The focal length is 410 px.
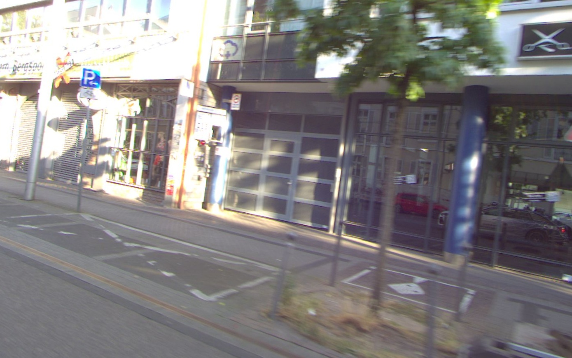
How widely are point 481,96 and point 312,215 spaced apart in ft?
16.4

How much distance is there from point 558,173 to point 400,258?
8.87m

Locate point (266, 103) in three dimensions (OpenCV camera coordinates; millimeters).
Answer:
(-573, -2154, 11969)

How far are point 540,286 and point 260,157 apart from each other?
932cm

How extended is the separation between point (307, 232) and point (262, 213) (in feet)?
6.66

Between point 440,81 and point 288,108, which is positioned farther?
point 288,108

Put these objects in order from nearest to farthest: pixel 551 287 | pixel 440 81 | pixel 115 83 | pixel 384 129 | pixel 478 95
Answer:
1. pixel 440 81
2. pixel 551 287
3. pixel 478 95
4. pixel 384 129
5. pixel 115 83

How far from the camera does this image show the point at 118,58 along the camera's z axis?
42.4 feet

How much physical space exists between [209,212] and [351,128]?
15.3ft

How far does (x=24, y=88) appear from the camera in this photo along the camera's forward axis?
17.1m

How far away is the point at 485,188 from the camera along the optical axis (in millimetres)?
12348

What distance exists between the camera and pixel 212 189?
11.9 m

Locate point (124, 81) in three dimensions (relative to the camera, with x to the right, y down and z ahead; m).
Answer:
(-5.16, -3.00, 12.93)

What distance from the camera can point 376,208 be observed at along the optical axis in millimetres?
11645

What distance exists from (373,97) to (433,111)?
1.50 meters

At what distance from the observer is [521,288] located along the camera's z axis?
7.00 metres

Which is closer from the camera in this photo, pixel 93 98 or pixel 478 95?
pixel 478 95

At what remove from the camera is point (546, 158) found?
1401 centimetres

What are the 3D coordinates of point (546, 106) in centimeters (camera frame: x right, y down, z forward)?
(527, -141, 822)

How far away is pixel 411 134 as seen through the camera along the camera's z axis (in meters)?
9.46

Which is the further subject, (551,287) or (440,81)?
(551,287)

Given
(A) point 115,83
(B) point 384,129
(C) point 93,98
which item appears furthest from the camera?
(A) point 115,83

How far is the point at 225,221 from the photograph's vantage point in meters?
10.6
